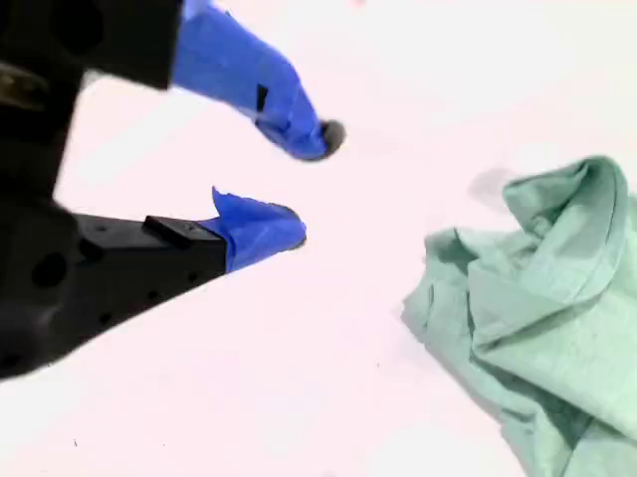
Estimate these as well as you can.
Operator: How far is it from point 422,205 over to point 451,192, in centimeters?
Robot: 1.7 cm.
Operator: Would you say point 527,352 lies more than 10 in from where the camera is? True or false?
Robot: False.
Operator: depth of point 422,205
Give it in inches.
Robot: 8.7 in.
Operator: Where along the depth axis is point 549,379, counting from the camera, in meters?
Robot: 0.150 m.
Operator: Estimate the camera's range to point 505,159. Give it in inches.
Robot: 8.4 in.
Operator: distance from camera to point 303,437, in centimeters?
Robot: 19.7 cm.
